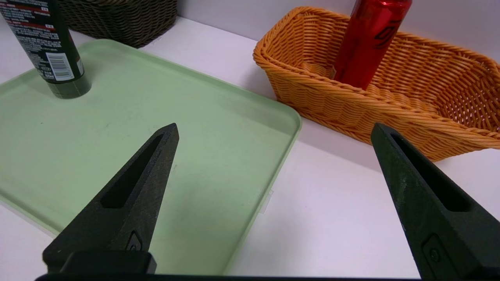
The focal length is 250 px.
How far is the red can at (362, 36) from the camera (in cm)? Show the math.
True span ≈ 5.4 cm
Endpoints: (346, 30), (389, 46)
Span in pixels = √((389 - 346)² + (46 - 30)²) = 46 px
Depth = focal length × true span / span in pixels = 250 × 5.4 / 46 = 29.3 cm
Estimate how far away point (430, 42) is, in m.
0.354
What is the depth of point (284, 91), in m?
0.328
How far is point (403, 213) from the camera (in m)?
0.089
